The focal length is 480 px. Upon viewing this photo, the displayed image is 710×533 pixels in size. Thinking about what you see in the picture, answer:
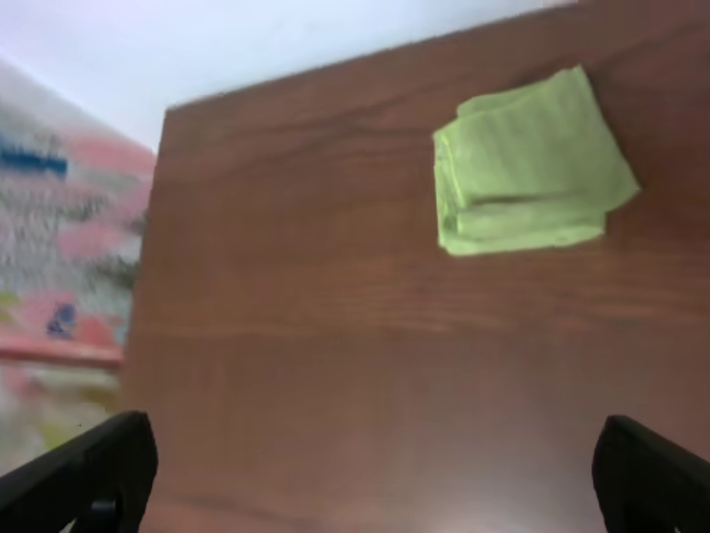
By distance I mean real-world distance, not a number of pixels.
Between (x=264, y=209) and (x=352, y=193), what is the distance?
0.12 m

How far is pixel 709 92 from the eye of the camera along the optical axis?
17.06 inches

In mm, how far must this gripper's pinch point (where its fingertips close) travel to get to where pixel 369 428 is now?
411

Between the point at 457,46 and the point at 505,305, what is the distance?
31.9 centimetres

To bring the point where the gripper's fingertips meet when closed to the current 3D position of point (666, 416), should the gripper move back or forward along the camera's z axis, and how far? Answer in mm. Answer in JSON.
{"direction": "forward", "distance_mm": 286}

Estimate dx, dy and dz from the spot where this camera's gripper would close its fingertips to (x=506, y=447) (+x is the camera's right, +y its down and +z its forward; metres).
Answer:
(0.134, 0.129, 0.330)

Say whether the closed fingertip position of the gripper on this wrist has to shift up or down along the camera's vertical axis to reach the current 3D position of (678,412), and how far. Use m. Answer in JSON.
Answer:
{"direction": "down", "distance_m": 0.084}

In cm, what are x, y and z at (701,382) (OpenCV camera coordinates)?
(28.1, 9.4, 37.7)

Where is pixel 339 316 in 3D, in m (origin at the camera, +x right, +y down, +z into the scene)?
(-0.017, 0.055, 0.533)

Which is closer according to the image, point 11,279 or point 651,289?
point 651,289

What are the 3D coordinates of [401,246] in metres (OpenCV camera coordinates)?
(0.051, -0.022, 0.525)

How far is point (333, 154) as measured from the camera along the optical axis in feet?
1.96

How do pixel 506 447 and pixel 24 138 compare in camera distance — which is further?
pixel 24 138

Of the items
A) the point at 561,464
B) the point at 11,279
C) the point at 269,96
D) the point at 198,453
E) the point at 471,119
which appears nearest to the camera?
the point at 561,464

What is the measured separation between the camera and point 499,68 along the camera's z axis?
534 millimetres

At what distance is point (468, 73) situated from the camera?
550mm

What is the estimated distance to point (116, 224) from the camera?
0.94m

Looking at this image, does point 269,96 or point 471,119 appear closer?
point 471,119

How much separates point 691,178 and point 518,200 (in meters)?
0.15

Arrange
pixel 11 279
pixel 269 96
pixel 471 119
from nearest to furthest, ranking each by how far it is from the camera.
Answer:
1. pixel 471 119
2. pixel 269 96
3. pixel 11 279

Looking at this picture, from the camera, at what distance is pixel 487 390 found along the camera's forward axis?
44.6 cm

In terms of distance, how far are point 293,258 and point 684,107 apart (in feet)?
1.42

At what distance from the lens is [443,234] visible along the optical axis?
1.593 feet

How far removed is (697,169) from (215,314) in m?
0.54

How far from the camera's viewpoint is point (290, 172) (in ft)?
2.03

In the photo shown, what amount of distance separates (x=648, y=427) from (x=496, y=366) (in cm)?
13.1

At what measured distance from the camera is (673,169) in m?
0.43
